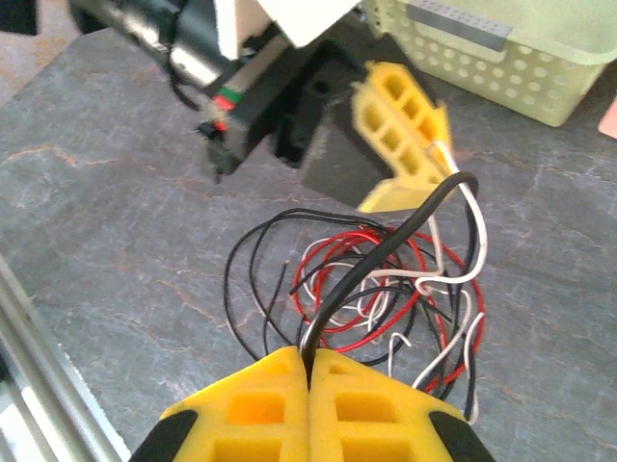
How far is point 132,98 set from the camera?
45.1 cm

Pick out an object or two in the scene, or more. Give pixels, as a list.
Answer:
- black cable (385, 253)

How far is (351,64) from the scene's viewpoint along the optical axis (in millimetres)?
144

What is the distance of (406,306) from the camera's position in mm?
268

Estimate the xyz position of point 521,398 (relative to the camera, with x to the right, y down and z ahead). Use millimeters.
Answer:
(136, 112, 243)

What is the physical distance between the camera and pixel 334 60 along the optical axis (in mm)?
145

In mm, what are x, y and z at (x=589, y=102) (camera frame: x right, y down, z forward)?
(229, -104, 308)

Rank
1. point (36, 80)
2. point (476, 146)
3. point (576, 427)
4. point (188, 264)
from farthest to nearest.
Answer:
point (36, 80) > point (188, 264) > point (476, 146) > point (576, 427)

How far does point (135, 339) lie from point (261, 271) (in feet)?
0.41

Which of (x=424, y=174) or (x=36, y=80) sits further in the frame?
(x=36, y=80)

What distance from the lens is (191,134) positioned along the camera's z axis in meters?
0.40

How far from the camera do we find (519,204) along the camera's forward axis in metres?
0.29

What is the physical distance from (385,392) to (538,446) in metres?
0.23

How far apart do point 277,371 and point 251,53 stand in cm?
11.1

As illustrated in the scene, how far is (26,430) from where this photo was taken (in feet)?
1.05

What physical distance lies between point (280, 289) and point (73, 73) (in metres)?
0.43

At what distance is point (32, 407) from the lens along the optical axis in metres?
0.33

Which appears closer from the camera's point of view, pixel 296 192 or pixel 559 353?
pixel 559 353
